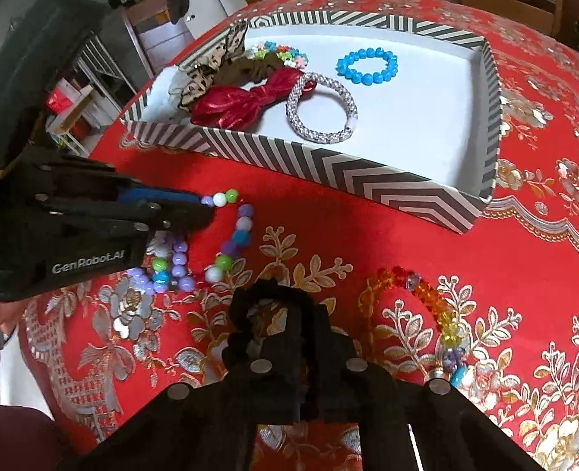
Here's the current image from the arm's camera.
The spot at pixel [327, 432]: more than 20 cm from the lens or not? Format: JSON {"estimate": false}
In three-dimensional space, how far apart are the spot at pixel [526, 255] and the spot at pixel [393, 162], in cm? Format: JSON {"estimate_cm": 10.4}
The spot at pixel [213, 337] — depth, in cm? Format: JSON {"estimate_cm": 14.0}
